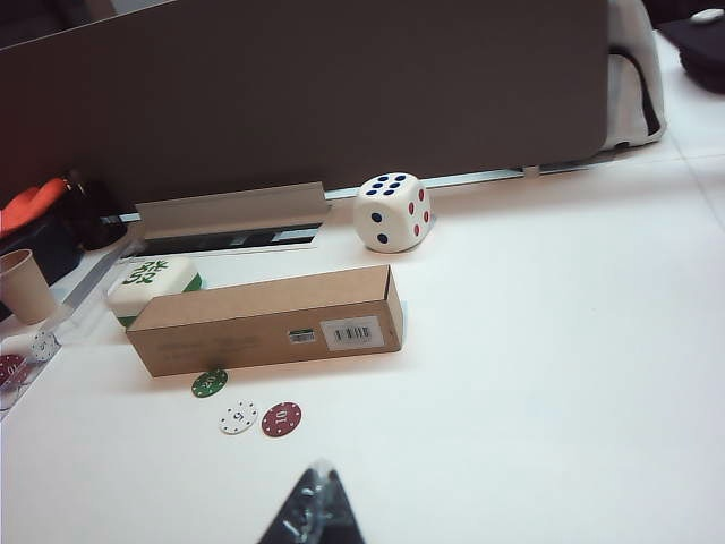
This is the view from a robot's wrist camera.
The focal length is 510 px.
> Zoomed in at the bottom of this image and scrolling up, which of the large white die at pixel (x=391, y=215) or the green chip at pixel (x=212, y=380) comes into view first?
the green chip
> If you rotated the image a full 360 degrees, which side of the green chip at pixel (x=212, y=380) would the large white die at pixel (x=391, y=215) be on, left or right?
right
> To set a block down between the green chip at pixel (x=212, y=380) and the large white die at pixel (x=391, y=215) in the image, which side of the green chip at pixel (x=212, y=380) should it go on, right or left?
right
